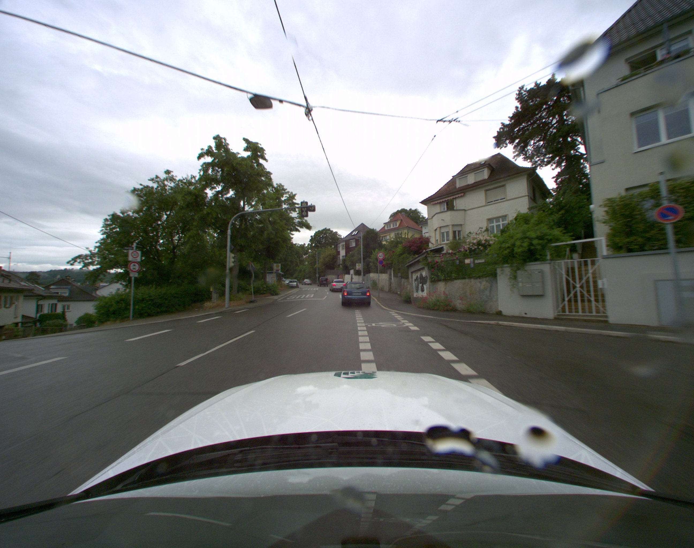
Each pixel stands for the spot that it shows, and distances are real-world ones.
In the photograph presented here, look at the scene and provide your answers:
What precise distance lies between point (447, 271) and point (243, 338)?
9589mm

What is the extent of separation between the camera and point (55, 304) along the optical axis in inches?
1588

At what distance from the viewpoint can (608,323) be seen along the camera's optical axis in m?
7.49

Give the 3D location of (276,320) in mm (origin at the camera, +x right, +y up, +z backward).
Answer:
(-2804, -1754, -9613)

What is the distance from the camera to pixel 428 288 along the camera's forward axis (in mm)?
14100

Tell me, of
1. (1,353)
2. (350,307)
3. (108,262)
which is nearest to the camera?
(1,353)

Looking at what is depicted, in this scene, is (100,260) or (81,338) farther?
(100,260)

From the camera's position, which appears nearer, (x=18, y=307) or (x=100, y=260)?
(x=100, y=260)

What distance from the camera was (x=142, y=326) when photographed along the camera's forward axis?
33.6ft

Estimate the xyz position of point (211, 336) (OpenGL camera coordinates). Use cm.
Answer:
(-384, -173, -714)

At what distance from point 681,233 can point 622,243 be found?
1.12 metres

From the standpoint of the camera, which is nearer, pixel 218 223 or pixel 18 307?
pixel 218 223

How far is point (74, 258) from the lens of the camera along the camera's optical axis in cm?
1568

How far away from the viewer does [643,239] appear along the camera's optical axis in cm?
761

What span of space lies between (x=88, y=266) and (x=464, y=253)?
76.3 feet

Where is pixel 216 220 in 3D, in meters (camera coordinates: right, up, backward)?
(-10.28, 3.91, -19.70)

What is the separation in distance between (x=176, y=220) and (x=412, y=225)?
46993 millimetres

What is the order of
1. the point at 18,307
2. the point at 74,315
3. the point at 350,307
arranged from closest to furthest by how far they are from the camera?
the point at 350,307 < the point at 18,307 < the point at 74,315

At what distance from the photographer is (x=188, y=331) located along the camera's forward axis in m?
8.02

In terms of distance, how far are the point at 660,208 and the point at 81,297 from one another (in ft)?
228

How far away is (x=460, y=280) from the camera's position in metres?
11.7

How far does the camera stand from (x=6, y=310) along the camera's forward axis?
24.9m

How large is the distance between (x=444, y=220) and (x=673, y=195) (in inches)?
827
